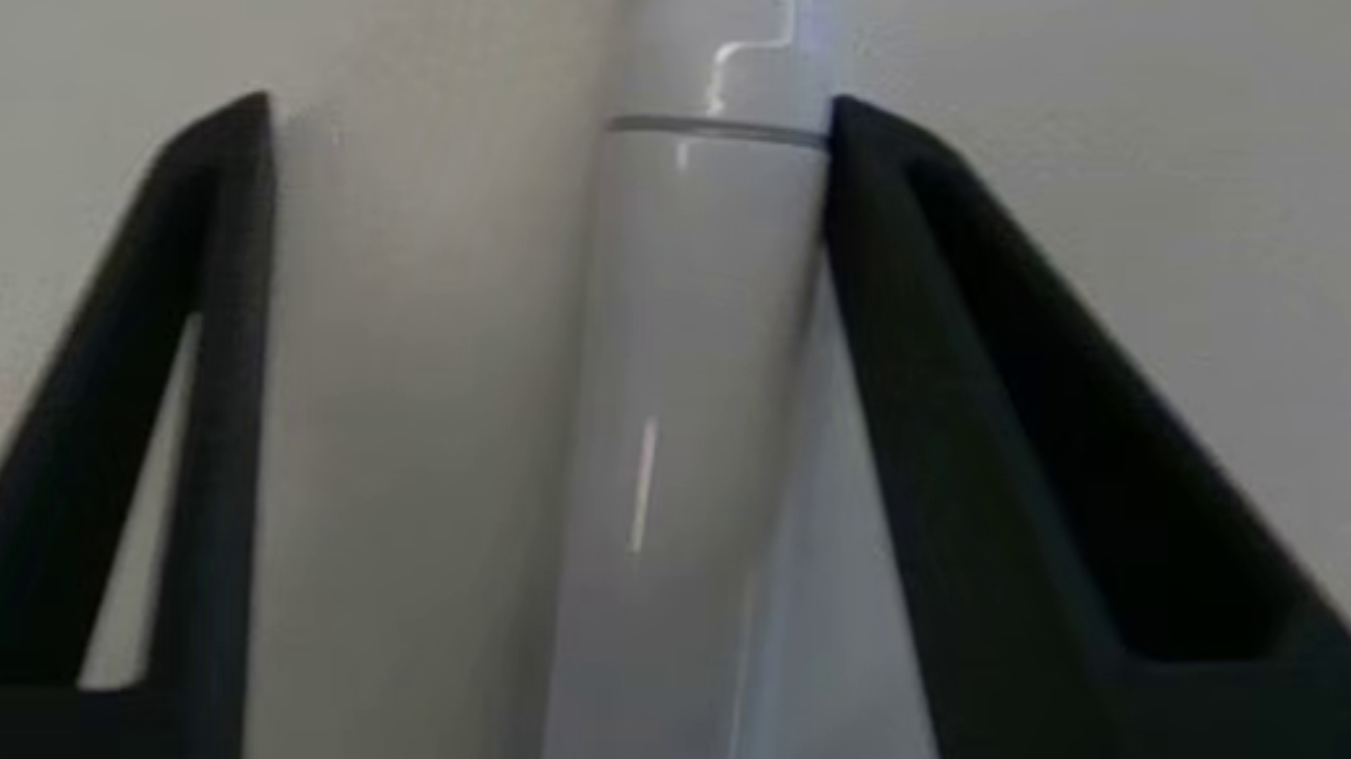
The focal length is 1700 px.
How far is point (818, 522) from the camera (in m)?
0.130
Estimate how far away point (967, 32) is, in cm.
13.2
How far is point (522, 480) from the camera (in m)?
0.131
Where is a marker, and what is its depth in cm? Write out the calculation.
Position in the image: (721, 92)
Opposite edges: (582, 364), (796, 384)
Apparent span = sqrt((796 - 582)**2 + (384 - 364)**2) = 215 px
Actual span ~ 1.5 cm
Depth = focal length * actual span / apparent span = 1700 * 1.5 / 215 = 11.9 cm
